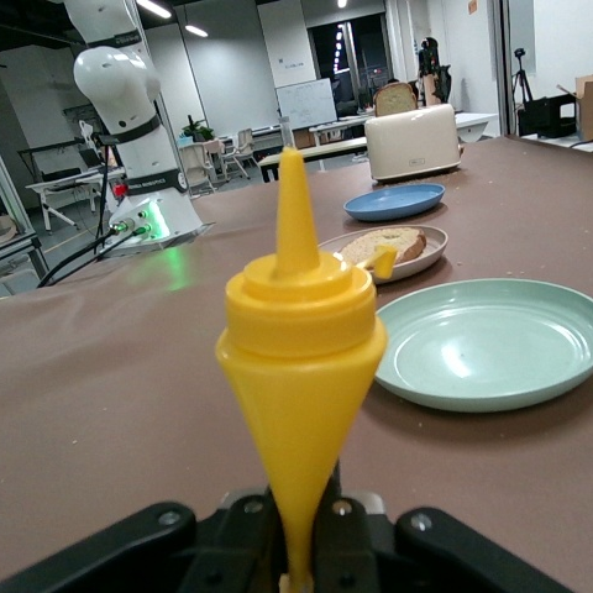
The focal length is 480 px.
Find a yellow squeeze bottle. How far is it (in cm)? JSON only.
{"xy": [302, 342], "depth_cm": 10.0}
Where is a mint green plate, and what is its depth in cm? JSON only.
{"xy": [497, 345], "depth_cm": 39.6}
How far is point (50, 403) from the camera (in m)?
0.460
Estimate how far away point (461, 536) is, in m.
0.105
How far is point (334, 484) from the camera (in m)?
0.129
